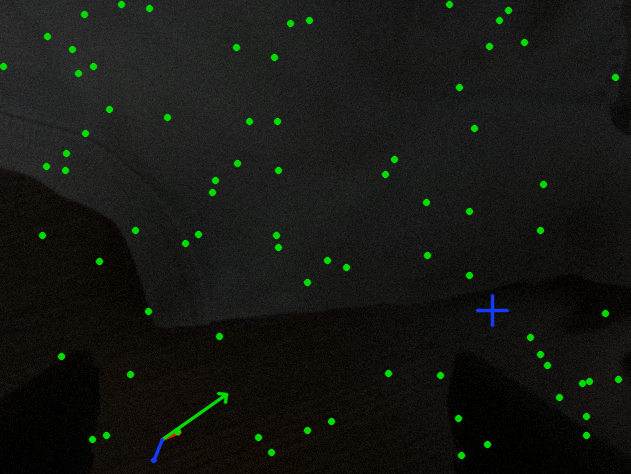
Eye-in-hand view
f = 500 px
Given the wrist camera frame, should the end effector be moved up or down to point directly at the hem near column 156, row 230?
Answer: Up
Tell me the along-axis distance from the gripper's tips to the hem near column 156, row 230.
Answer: About 3.9 centimetres
